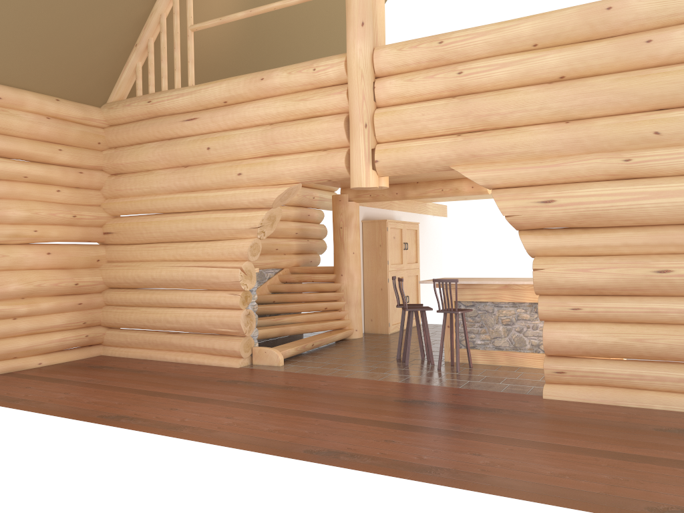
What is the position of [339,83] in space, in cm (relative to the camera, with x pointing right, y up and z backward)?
(-3, 244, -836)

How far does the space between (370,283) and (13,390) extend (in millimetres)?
6983

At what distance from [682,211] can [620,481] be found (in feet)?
10.4

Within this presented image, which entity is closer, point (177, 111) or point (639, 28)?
point (639, 28)

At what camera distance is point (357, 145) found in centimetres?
793

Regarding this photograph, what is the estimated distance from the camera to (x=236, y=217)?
30.1 feet

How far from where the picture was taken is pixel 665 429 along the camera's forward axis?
556cm

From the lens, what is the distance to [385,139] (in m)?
7.95

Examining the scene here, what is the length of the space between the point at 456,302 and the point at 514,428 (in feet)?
9.50

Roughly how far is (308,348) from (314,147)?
3539 mm

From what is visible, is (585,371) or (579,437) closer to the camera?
(579,437)

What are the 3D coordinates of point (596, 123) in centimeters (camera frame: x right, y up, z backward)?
(283, 148, -661)

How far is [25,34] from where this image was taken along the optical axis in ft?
28.8

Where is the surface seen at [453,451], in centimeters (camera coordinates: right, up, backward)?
(95, -167, -507)

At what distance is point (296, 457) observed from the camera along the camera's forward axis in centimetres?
499

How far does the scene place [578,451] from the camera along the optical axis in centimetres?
499

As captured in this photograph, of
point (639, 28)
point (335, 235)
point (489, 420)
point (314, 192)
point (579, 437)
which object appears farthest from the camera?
point (314, 192)

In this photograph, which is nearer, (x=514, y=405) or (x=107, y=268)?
(x=514, y=405)

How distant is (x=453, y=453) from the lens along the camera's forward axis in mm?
5022

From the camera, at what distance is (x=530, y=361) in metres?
8.59

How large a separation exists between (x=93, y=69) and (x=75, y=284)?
11.9 feet

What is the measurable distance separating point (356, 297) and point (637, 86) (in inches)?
270

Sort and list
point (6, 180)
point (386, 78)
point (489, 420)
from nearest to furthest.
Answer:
point (489, 420), point (386, 78), point (6, 180)
